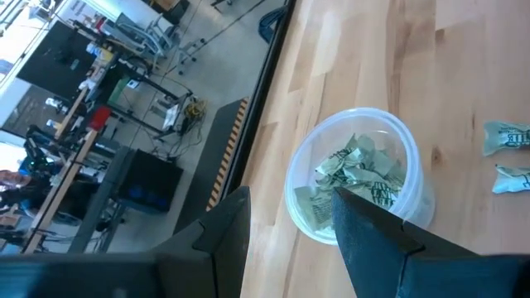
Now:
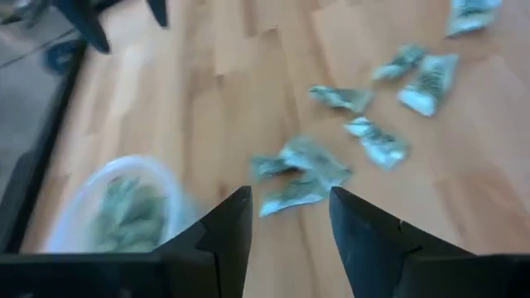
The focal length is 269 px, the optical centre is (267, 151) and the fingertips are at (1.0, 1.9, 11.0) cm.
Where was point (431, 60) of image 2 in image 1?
out of view
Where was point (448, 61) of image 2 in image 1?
out of view
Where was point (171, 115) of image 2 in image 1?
[376, 73]
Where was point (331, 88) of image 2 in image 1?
out of view
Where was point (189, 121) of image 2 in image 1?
[397, 79]
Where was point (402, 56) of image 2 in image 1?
out of view
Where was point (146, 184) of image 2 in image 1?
[377, 133]
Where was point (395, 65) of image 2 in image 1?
out of view
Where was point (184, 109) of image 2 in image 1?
[391, 67]
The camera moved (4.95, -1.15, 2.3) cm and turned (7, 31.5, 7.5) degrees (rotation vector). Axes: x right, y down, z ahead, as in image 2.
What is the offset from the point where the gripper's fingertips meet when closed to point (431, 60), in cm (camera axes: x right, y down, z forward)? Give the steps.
Match in image 1: out of view, so can't triangulate
Depth by eye ~ 22.3 cm
Right of the camera ~ 13.7 cm
Down from the camera ~ -7.7 cm
Offset = (right, down, depth) - fingertips = (13.7, -7.7, 22.3) - (1.0, 1.9, 11.0) = (12.7, -9.6, 11.3) cm
Between the fingers? no
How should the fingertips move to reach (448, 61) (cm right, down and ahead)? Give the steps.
Match in image 1: out of view, so can't triangulate
Depth by eye ~ 21.9 cm
Right of the camera ~ 14.9 cm
Down from the camera ~ -7.4 cm
Offset = (right, down, depth) - fingertips = (14.9, -7.4, 21.9) - (1.0, 1.9, 11.0) = (13.9, -9.3, 10.9) cm
Between the fingers? no
